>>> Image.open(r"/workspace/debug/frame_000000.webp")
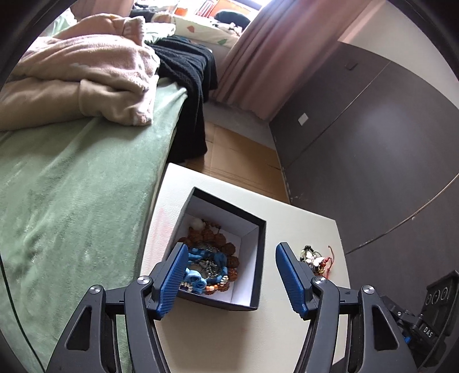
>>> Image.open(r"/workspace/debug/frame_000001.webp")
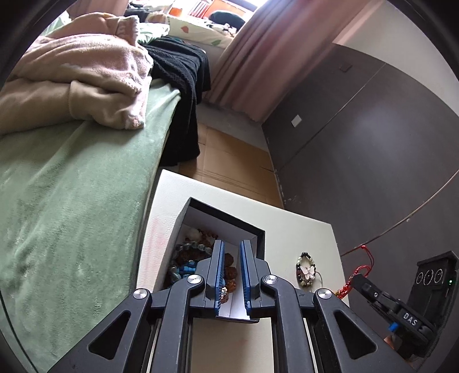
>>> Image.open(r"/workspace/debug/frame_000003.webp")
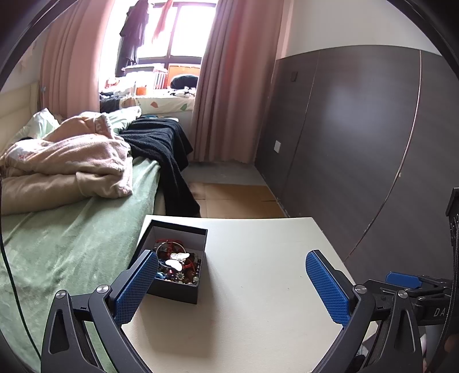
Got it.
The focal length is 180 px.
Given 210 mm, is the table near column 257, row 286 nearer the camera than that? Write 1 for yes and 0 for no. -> 0
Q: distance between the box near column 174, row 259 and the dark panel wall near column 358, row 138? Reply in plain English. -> It comes to 796 mm.
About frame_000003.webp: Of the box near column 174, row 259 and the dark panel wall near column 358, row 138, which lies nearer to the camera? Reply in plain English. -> Pretty sure it's the box.
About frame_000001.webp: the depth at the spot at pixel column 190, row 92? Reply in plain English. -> 479 mm, roughly.
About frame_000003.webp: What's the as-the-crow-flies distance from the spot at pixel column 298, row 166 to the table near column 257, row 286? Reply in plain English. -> My estimate is 940 mm.
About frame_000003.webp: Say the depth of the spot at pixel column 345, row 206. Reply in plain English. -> About 671 mm.
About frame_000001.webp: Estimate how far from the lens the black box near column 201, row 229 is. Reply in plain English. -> 211 mm from the camera.
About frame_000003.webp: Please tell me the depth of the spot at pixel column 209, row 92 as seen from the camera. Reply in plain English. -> Close to 1241 mm.
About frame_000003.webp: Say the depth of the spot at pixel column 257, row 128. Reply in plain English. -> Estimated at 1539 mm.
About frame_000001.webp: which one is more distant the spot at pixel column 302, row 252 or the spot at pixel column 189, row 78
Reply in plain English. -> the spot at pixel column 189, row 78
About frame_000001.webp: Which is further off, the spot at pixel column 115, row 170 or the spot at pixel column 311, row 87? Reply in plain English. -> It would be the spot at pixel column 311, row 87.
